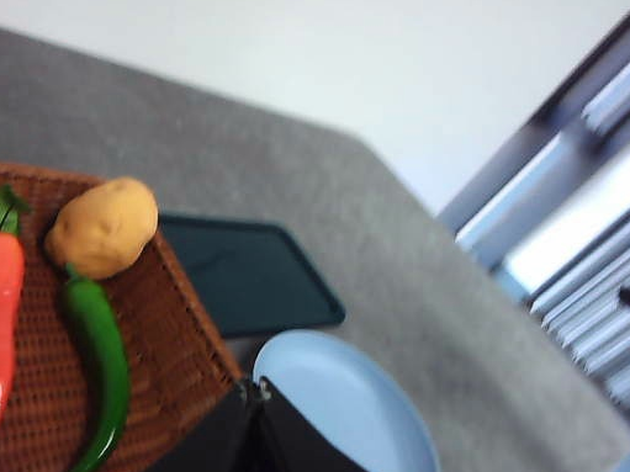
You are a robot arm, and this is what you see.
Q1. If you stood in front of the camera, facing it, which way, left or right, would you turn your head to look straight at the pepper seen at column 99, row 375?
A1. right

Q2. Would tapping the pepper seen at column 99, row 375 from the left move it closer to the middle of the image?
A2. yes

